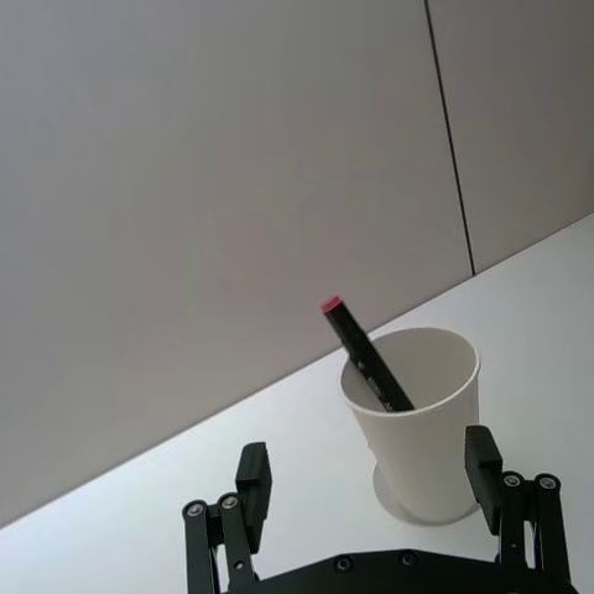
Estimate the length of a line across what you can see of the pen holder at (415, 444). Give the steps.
Physical size ≈ 12.1 cm
Edges: (406, 512), (411, 329)
Size in the image = √((411 - 406)² + (512 - 329)²) = 183 px
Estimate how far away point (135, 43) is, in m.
0.374
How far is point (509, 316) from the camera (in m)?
0.510
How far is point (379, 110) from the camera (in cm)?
48.3
